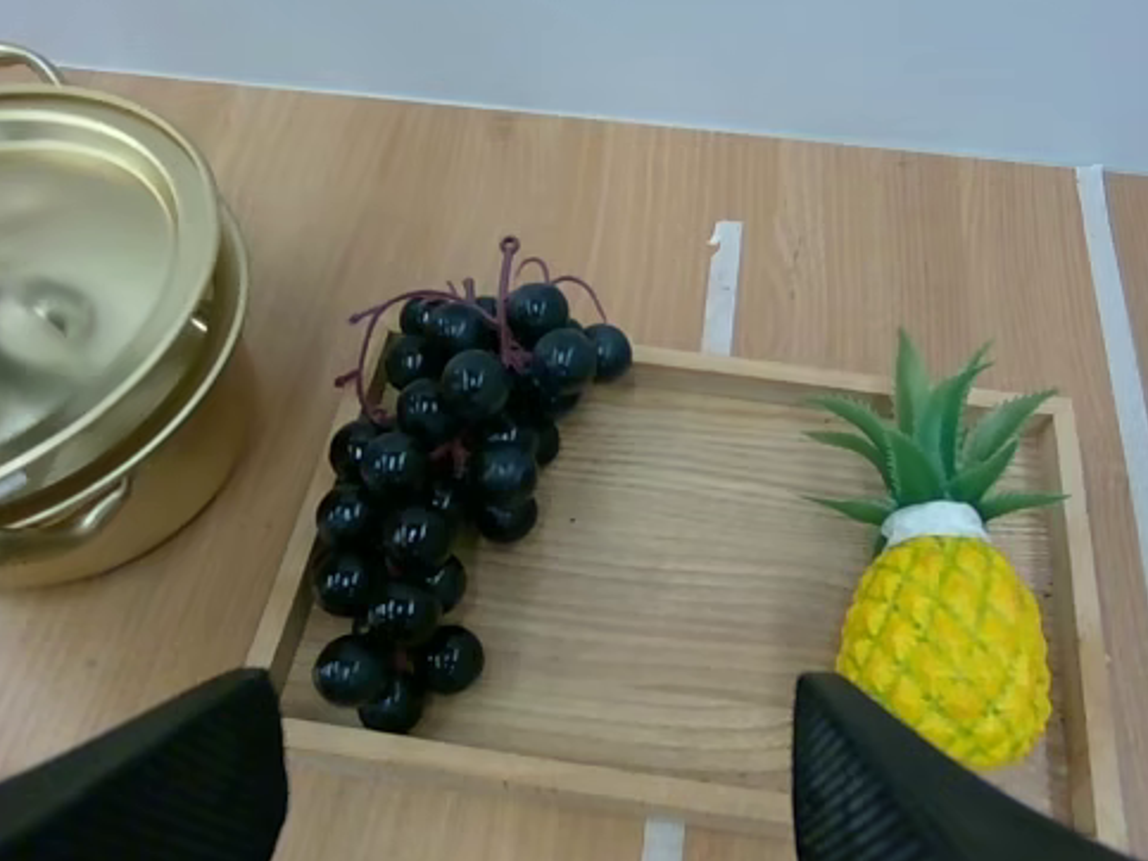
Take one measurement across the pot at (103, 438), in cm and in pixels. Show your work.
True span ~ 17.1 cm
Edge pixels: (61, 82), (61, 581)
Span in the image = 581 - 82 = 499 px
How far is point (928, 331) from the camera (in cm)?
37.6
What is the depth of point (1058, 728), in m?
0.287
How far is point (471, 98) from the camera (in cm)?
44.0
